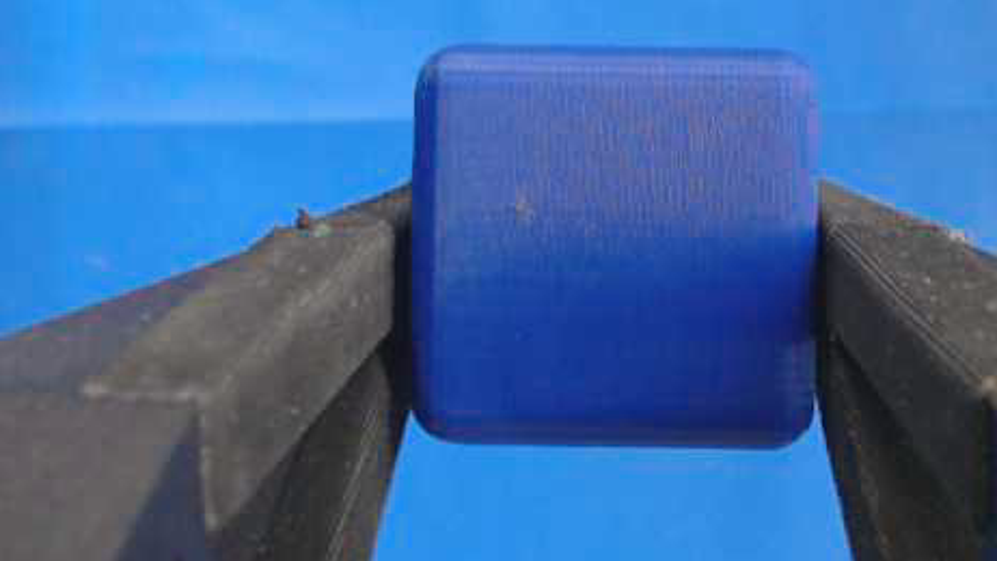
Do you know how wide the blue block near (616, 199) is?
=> 4.2 centimetres wide.
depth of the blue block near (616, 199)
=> Around 14.4 centimetres.
